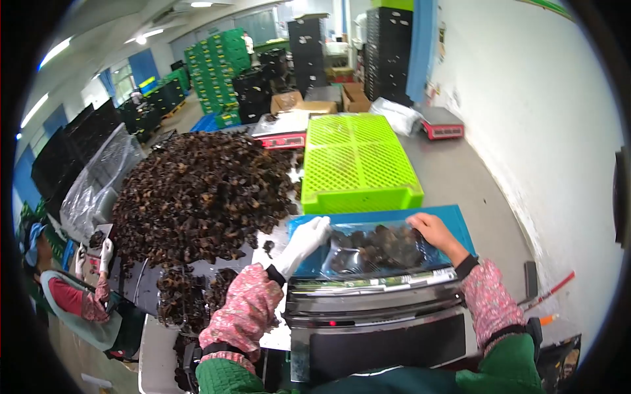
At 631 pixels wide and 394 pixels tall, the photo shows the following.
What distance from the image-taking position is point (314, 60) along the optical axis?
2082 mm

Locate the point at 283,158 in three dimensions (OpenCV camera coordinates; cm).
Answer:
(-19.4, -19.5, 99.9)

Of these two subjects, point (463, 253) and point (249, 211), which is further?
point (249, 211)

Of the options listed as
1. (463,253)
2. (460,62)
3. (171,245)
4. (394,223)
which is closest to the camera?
(463,253)

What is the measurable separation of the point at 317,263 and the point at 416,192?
36.3cm

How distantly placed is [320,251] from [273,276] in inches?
4.95

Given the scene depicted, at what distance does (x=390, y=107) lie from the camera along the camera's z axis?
1027 millimetres

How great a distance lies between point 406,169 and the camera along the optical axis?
0.633m

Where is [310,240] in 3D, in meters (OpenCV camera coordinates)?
(-0.022, 0.088, 0.406)

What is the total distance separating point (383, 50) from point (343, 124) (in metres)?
1.216

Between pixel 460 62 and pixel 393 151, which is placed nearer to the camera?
pixel 393 151

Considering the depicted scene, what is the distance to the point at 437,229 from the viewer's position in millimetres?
395

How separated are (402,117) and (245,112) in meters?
2.556

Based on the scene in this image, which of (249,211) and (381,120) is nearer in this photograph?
(249,211)

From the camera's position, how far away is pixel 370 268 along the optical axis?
1.347 feet

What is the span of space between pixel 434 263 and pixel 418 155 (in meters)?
0.739

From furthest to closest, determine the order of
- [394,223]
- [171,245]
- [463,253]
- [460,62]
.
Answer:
[460,62]
[171,245]
[394,223]
[463,253]

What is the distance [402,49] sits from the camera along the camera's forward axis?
50.16 inches

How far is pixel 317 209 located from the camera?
1.940 feet

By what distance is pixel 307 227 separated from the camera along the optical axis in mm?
434

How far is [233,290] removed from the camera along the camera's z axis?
1.056 feet

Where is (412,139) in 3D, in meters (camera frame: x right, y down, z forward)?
(0.536, -0.338, 1.071)

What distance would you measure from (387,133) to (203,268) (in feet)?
2.954
